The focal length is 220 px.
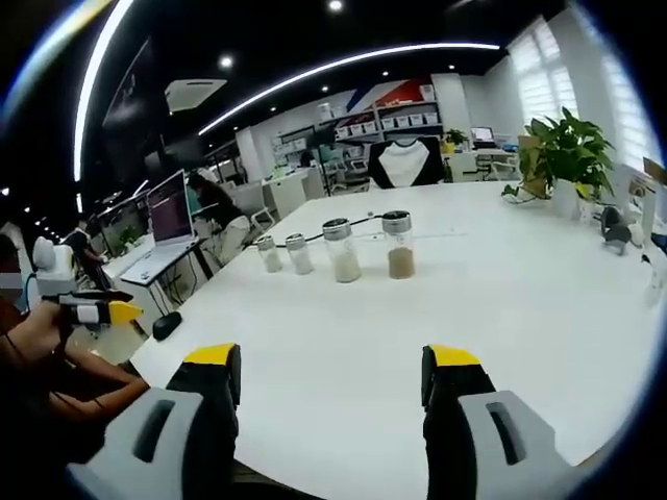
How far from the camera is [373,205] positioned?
909 millimetres

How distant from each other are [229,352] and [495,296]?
391 mm

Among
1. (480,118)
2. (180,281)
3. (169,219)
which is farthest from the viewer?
(480,118)

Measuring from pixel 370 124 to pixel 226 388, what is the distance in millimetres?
5330

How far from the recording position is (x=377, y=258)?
515 millimetres

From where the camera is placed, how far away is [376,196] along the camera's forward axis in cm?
104.4

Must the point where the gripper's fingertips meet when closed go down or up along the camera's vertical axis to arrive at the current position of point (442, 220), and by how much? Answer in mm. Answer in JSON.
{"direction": "up", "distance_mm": 145}

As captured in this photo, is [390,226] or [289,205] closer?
[390,226]

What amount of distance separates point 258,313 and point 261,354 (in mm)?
120

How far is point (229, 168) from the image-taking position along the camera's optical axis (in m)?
5.46

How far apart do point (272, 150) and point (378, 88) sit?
3.32m

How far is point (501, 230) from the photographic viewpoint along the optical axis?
1.537 feet

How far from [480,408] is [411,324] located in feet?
0.93

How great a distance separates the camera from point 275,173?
12.916 feet

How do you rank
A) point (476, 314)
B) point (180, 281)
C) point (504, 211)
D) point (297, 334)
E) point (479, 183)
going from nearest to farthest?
point (476, 314), point (297, 334), point (504, 211), point (479, 183), point (180, 281)

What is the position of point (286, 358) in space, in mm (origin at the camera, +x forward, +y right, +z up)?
(305, -70, -171)

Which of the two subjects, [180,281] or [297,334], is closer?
[297,334]

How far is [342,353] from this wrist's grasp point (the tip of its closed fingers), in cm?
19.2

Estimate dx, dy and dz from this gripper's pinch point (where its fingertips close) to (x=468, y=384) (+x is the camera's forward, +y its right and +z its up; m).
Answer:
(-0.067, 0.043, 0.002)

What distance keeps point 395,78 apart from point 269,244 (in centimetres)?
536.3

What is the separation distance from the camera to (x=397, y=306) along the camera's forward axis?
1.161 feet

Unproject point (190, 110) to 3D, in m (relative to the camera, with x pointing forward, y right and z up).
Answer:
(2.638, -2.434, 2.389)

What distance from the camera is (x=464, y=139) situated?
2413 mm

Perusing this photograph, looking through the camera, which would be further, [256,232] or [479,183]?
[256,232]

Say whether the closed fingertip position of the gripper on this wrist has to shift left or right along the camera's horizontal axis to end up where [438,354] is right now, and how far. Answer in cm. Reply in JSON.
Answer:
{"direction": "right", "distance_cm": 4.0}

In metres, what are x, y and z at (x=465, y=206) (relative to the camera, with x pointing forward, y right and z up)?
(0.677, 0.486, 0.153)

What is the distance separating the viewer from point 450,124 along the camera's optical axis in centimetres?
369.3
